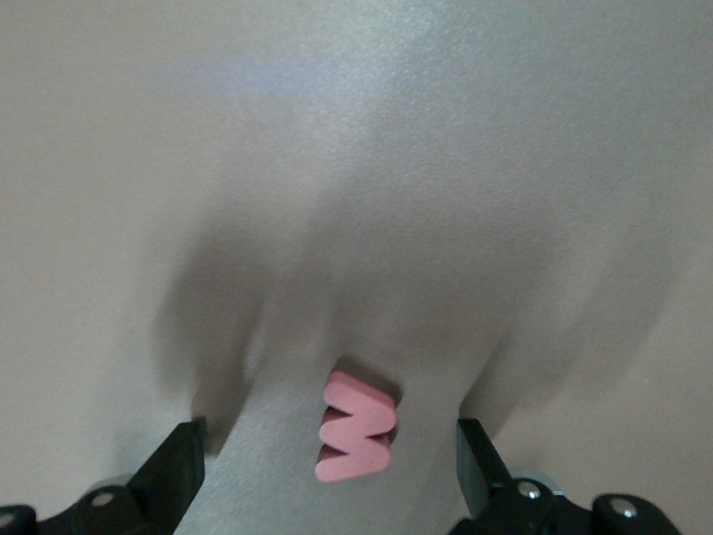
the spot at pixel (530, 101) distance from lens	12.8 centimetres.
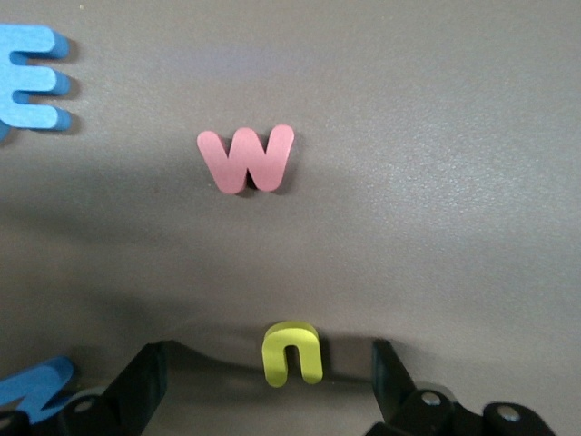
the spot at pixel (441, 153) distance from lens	13.7 centimetres.
